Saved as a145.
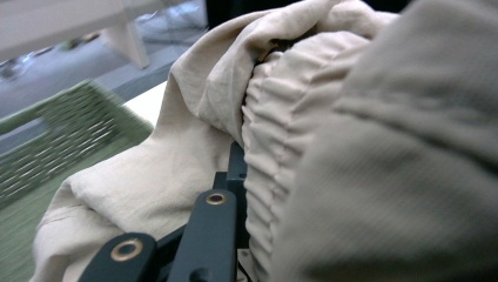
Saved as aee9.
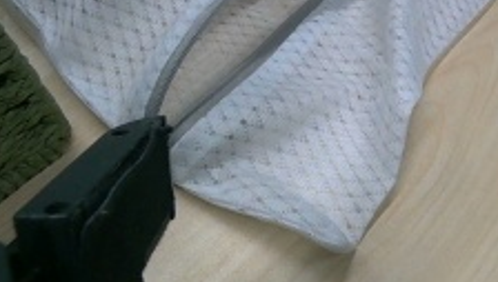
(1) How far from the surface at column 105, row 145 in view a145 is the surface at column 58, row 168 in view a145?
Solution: 3.3 inches
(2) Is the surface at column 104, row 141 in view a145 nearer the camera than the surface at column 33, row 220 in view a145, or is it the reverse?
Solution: the surface at column 33, row 220 in view a145
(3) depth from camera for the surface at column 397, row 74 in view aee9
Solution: 7.0 inches
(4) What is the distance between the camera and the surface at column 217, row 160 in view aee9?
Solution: 6.7 inches
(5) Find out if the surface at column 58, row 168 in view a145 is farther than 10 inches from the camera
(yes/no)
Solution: yes
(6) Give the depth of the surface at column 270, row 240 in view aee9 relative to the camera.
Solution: 6.4 inches
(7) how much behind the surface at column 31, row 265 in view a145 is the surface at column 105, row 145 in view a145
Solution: 5.6 inches
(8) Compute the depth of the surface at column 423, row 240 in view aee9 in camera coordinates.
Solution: 6.3 inches
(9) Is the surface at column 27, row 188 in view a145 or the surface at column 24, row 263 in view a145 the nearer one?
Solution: the surface at column 24, row 263 in view a145
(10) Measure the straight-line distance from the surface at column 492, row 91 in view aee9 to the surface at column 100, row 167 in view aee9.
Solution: 6.7 inches
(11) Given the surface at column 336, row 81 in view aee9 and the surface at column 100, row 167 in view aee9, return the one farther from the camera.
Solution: the surface at column 336, row 81 in view aee9
